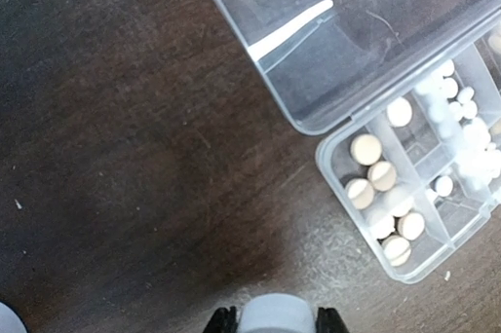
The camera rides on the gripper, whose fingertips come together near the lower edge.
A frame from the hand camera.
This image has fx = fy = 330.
Check: the pill organizer box @ 346,6 lies to the left of the end effector? Answer yes or no. no
Robot, how far forward along the gripper's pointing direction is the pill organizer box @ 346,6 from your fingertips? [cm] Round it. Write numbers in words. seven centimetres
